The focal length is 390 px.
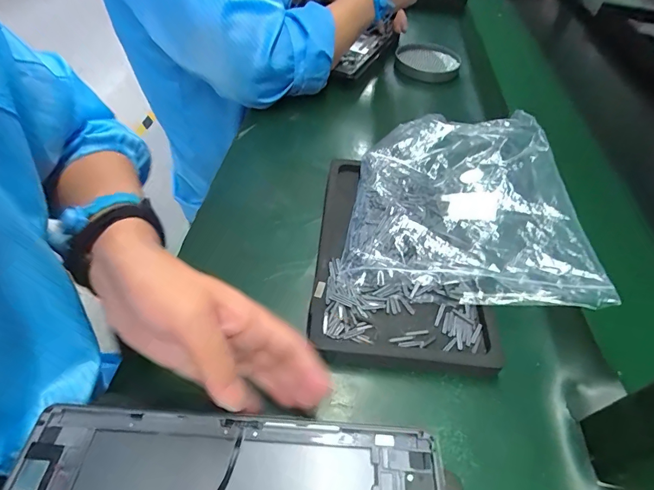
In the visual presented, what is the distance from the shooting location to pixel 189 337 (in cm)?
20.4

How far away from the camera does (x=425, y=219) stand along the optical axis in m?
0.39

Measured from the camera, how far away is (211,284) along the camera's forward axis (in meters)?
0.23

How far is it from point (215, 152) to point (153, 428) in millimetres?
594

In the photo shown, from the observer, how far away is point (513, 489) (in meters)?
0.26

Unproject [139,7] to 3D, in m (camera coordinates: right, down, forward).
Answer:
(-0.258, -0.327, 0.531)

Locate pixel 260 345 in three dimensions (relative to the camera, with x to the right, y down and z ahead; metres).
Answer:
(-0.042, 0.063, 0.242)

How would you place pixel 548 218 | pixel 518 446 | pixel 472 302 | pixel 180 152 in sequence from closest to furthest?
pixel 518 446, pixel 472 302, pixel 548 218, pixel 180 152

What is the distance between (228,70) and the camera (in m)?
0.51

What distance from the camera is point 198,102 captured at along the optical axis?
0.67m

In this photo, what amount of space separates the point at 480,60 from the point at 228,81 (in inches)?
18.94

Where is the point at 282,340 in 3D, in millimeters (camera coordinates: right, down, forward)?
(-28, 60, 244)

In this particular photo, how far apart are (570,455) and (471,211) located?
8.95 inches

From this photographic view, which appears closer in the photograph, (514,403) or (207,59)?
(514,403)

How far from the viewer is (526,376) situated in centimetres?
31.7

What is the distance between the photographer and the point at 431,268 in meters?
0.35

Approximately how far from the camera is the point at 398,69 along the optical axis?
0.69 meters

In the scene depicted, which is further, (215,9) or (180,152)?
(180,152)

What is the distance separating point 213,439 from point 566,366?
28.6cm

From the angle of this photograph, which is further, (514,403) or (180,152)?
(180,152)

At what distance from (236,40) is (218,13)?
3.6 cm

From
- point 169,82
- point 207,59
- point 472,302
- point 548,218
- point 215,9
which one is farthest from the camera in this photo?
point 169,82

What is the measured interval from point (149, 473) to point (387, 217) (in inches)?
11.09
